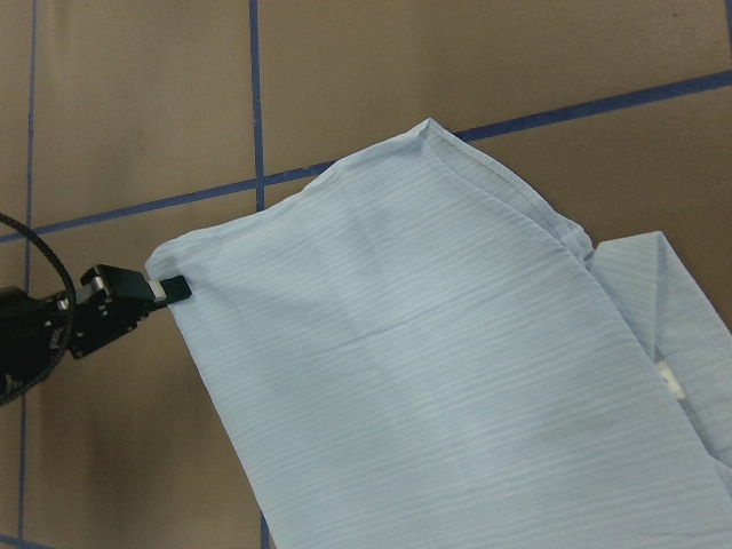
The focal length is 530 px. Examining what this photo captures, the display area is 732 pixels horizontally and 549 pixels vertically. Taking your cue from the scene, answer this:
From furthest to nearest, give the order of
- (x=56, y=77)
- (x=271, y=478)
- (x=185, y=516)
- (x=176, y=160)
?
(x=56, y=77) → (x=176, y=160) → (x=185, y=516) → (x=271, y=478)

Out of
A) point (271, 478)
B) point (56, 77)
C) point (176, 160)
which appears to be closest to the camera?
point (271, 478)

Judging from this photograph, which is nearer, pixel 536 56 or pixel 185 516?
pixel 536 56

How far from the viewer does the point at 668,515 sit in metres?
0.34

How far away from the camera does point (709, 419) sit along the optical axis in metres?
0.33

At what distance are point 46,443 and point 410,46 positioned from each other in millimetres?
622

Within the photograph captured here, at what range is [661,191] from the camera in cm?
35.2

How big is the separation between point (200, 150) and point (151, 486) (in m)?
0.36

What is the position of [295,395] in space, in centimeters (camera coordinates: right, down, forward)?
(-6.4, 11.0, 47.4)

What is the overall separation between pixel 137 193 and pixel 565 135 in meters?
0.46

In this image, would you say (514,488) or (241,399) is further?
(241,399)

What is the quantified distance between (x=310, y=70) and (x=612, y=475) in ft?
1.37

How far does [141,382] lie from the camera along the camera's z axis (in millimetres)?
575

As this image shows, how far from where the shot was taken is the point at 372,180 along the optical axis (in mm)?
454

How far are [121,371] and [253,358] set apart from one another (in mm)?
193

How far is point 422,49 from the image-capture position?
0.44m

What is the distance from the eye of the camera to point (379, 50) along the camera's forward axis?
18.28 inches

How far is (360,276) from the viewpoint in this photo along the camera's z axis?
0.45 m

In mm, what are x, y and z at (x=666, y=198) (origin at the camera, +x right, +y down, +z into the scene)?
(198, -49, 351)

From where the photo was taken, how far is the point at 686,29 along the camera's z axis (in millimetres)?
352

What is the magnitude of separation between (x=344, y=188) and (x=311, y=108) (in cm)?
8.9

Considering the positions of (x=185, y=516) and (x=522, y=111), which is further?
(x=185, y=516)

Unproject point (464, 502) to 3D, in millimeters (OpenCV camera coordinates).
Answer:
(73, 173, 397)
